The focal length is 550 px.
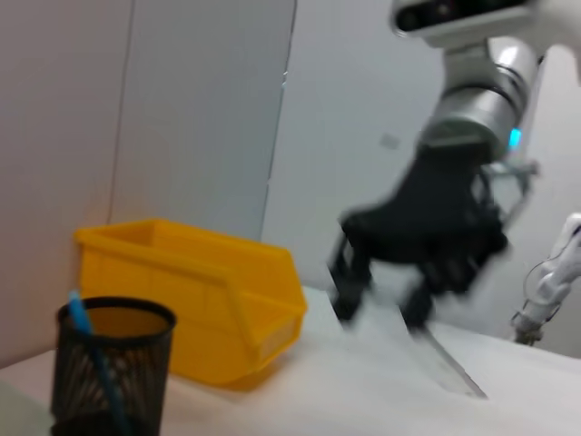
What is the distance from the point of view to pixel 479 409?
57.9cm

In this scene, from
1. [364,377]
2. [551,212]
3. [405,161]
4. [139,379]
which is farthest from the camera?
[551,212]

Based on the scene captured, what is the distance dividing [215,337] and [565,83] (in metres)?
2.249

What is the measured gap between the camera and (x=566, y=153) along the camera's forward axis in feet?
7.665

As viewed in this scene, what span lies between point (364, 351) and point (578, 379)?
274mm

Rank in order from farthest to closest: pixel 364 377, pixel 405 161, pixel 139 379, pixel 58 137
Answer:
pixel 405 161 > pixel 364 377 > pixel 58 137 > pixel 139 379

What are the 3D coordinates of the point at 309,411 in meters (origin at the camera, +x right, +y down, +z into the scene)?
(0.023, 0.178, 0.518)

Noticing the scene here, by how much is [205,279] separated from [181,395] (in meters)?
0.109

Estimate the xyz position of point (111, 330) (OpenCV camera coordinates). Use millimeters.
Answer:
(-136, 86, 436)

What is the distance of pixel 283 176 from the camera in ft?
3.177

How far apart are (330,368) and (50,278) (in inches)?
12.27

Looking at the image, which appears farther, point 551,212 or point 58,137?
point 551,212

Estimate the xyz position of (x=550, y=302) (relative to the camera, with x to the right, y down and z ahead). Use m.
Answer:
(0.877, 0.269, 1.845)

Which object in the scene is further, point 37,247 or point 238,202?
point 238,202

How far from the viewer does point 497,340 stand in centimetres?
80.1

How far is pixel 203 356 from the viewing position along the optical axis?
20.82 inches

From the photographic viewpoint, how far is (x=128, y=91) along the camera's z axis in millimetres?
601

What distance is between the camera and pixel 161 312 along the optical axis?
0.428 metres

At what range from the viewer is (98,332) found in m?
0.431

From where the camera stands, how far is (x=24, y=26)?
0.470 metres

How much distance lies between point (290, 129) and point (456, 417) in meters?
0.560

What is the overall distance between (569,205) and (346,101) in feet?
5.984
